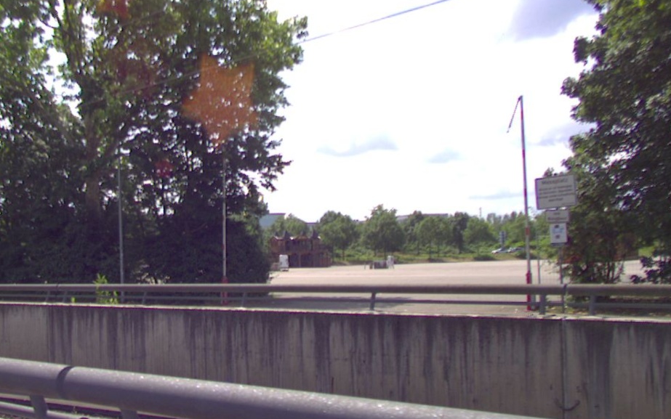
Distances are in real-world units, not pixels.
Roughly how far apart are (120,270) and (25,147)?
9.73 metres

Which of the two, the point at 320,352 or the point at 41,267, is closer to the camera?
the point at 320,352

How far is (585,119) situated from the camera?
20.5m

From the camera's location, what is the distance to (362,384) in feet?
35.4

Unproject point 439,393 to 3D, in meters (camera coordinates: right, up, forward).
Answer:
(1.37, -2.46, 10.27)

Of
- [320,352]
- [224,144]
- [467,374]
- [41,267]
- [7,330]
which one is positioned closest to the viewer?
[467,374]

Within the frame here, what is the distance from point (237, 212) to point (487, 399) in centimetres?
1773

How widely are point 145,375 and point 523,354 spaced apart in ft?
22.2

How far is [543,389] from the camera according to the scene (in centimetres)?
960

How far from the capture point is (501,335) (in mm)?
9898

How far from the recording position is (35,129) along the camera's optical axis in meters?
34.6

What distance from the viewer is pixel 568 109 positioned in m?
22.7

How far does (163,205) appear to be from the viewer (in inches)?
1133

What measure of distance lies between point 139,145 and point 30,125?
44.9 ft

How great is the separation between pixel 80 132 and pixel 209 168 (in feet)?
33.7

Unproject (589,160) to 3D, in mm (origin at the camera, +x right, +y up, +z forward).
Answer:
(6071, 1137, 19752)

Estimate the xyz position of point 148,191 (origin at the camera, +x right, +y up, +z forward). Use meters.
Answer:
(-7.09, 0.71, 26.98)

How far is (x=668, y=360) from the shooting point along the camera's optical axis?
8.99 meters

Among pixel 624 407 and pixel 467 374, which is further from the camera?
pixel 467 374

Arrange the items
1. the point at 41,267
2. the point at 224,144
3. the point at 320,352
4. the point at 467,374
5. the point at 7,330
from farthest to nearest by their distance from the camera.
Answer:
the point at 41,267 → the point at 224,144 → the point at 7,330 → the point at 320,352 → the point at 467,374

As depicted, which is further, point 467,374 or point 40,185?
point 40,185

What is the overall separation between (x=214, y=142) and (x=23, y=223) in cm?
1138

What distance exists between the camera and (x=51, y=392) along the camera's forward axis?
14.4 meters
